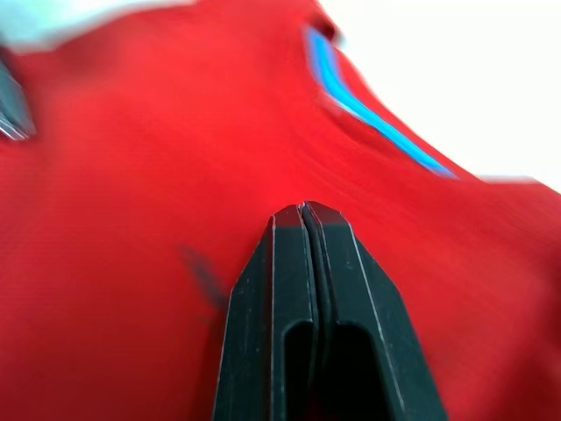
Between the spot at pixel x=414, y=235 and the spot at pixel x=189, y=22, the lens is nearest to the spot at pixel x=414, y=235.
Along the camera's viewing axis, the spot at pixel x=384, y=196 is 10.3 cm out.
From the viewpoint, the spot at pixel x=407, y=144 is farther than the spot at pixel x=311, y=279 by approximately 5.3 cm.
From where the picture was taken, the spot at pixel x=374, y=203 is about 10.2 cm away.
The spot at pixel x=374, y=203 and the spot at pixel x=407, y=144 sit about 2.9 cm from each other.
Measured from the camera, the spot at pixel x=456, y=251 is 9.3 cm away.
